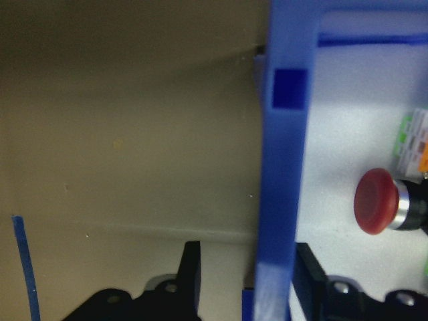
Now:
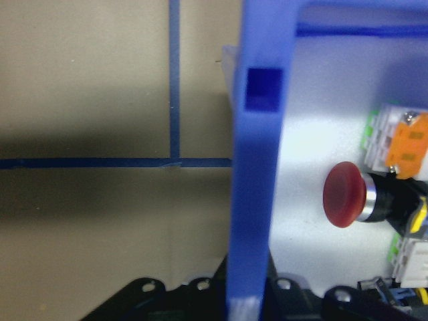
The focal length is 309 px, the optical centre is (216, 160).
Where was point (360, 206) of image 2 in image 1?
moved
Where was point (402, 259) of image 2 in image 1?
out of view
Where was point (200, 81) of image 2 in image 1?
out of view
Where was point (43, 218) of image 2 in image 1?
out of view
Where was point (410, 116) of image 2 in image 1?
out of view
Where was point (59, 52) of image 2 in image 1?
out of view
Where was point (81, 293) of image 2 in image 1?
[226, 126]
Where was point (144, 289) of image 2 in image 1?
on the gripper
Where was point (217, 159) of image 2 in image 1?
out of view
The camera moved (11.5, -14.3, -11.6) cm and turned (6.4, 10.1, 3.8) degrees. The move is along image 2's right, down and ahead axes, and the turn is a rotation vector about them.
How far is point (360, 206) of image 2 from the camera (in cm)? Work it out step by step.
In image 1: it moved, so can't triangulate
Estimated depth ≈ 17.2 cm
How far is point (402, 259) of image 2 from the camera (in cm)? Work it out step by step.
In image 1: out of view, so can't triangulate
Estimated depth ≈ 20.9 cm
